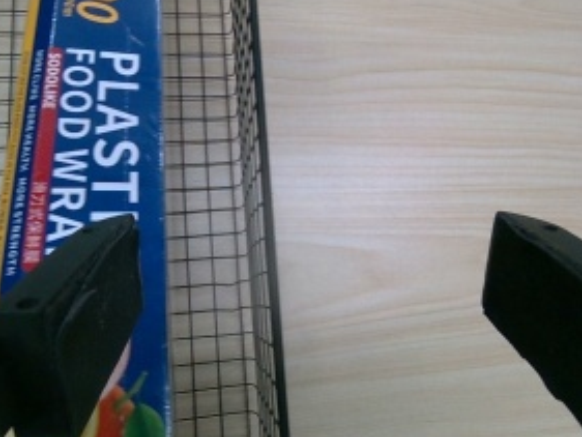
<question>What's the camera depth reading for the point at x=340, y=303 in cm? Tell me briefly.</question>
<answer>The range from the camera to the point at x=340, y=303 is 24.8 cm.</answer>
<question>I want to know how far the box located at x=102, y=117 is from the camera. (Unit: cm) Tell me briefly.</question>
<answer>The box located at x=102, y=117 appears at a camera distance of 14.9 cm.</answer>
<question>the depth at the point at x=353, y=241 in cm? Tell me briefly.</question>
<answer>From where the picture was taken, the point at x=353, y=241 is about 25.5 cm away.</answer>
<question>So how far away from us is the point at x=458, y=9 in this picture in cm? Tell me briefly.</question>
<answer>The distance between the lens and the point at x=458, y=9 is 29.7 cm.</answer>
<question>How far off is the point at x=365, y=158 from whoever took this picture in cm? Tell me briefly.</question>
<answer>The point at x=365, y=158 has a depth from the camera of 26.5 cm.</answer>
